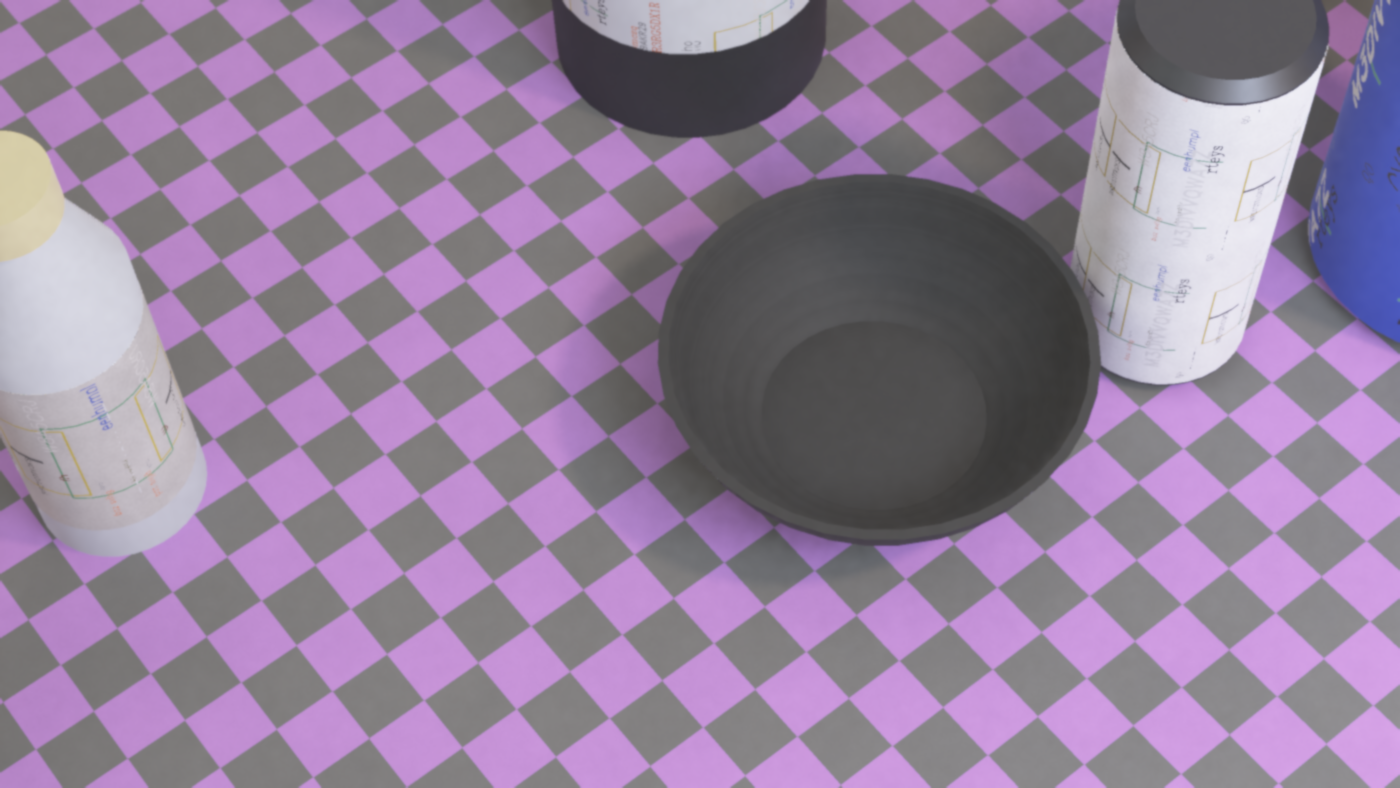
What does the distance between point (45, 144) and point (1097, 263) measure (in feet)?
1.098

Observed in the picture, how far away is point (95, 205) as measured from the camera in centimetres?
73.8

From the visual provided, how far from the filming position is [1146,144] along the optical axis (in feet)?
1.988

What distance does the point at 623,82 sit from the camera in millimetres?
732

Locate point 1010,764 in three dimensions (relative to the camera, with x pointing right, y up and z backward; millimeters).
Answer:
(82, -98, -628)

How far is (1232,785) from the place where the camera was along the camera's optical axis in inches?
24.52

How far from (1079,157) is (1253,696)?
18.8cm

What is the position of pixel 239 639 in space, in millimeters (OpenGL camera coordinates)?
(-127, -68, -654)

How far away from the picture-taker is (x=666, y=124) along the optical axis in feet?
2.437

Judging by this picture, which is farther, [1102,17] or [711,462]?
[1102,17]

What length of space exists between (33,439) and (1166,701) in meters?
0.308

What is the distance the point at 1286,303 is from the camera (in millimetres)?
707

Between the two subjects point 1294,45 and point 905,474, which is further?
point 905,474

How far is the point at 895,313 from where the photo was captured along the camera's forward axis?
2.301 feet

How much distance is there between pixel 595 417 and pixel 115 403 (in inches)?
5.64

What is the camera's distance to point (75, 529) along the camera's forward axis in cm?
65.8

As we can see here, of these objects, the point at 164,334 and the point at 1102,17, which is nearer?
the point at 164,334
